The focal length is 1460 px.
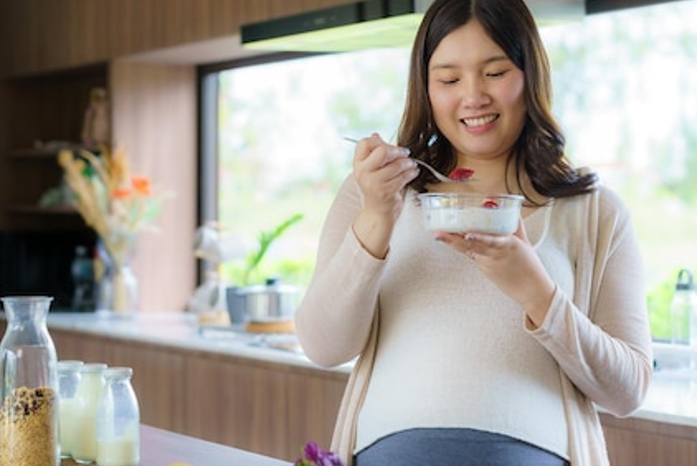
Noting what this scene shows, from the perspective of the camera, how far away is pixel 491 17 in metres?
2.16

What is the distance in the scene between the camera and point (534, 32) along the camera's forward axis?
2197 millimetres

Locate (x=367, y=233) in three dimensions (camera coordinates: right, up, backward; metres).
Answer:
(0.03, 0.00, -2.11)

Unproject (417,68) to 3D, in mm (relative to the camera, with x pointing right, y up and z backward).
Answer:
(105, 252, -2245)

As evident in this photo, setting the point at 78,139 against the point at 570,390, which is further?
the point at 78,139

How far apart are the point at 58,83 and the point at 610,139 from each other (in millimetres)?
3114

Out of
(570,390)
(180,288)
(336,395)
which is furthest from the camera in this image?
(180,288)

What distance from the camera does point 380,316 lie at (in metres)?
2.19

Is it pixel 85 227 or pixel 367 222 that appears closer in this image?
pixel 367 222

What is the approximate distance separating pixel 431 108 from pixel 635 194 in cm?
188

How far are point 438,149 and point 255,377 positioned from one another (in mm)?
2024

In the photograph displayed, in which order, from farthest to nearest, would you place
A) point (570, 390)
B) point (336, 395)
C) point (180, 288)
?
1. point (180, 288)
2. point (336, 395)
3. point (570, 390)

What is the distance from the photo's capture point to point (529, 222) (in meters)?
2.18

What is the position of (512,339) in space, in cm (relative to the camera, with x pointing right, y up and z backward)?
(23, -15, -208)

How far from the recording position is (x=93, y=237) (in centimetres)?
587

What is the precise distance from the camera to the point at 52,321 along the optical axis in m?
5.31

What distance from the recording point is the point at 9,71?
20.1 feet

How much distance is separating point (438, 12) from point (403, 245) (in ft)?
1.16

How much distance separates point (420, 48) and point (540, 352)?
1.66 feet

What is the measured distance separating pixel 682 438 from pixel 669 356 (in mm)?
880

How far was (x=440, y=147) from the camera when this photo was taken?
2.27 meters

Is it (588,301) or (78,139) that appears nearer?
(588,301)

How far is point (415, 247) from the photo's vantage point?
2.18 meters
